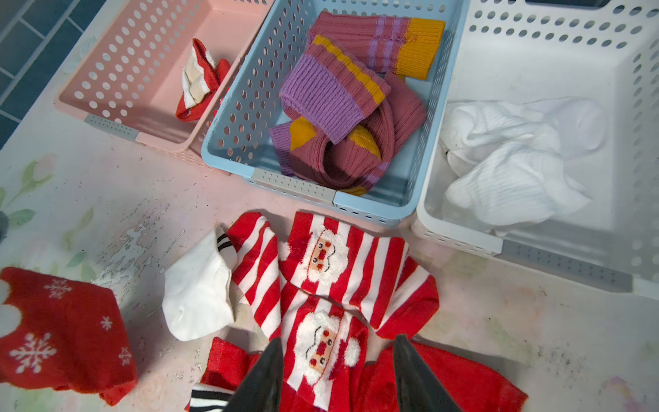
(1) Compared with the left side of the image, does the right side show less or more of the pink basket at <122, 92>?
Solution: less
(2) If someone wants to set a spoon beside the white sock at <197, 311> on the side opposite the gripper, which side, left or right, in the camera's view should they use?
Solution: left
